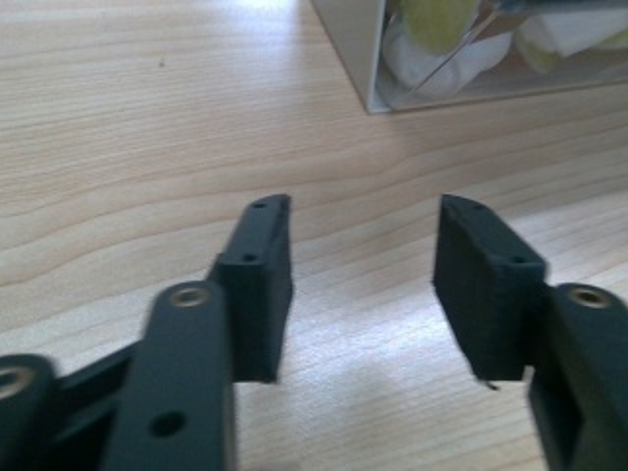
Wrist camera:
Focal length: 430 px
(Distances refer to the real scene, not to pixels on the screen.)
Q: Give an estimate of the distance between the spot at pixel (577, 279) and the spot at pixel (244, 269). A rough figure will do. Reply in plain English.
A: ~14 centimeters
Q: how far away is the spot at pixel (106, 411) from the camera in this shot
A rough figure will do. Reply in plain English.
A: Looks like 6 centimeters.
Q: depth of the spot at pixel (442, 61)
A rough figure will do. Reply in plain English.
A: The camera is 17 centimeters from the spot at pixel (442, 61).
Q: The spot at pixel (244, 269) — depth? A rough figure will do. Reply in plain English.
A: The depth is 8 centimeters.
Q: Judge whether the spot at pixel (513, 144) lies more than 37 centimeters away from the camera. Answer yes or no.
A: No
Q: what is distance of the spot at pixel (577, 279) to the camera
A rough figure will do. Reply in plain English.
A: The depth is 16 centimeters.
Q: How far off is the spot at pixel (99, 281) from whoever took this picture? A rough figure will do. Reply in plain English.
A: Around 15 centimeters.
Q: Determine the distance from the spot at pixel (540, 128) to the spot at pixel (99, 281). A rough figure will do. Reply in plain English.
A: Estimated: 21 centimeters.
